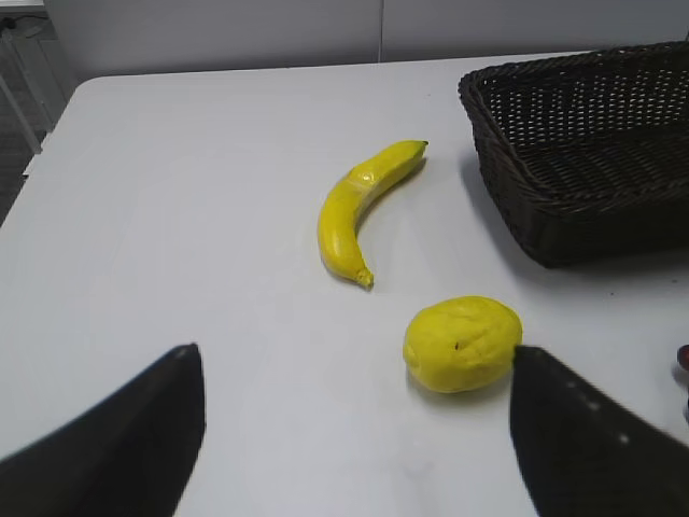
- would the lemon be more than 1.6 in across
Write 1 for yes and 0 for no.
- 1
- Estimate depth: the lemon. Give it in inches.
- 14.0 in
- i need the depth for the basket
Give it in inches.
- 21.6 in
